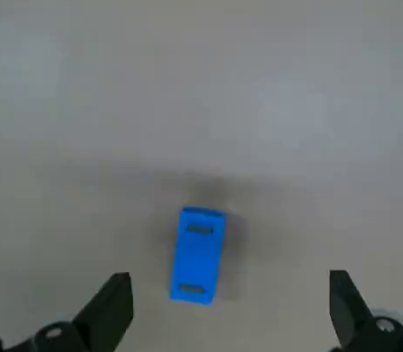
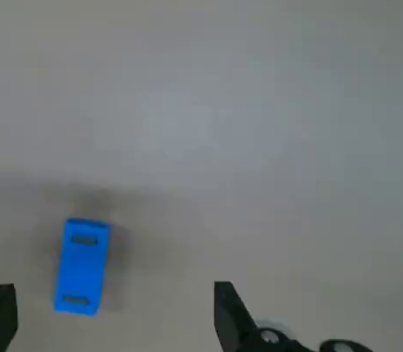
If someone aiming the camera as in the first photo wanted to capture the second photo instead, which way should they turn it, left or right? Right.
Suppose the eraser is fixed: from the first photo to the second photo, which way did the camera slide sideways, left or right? Right.
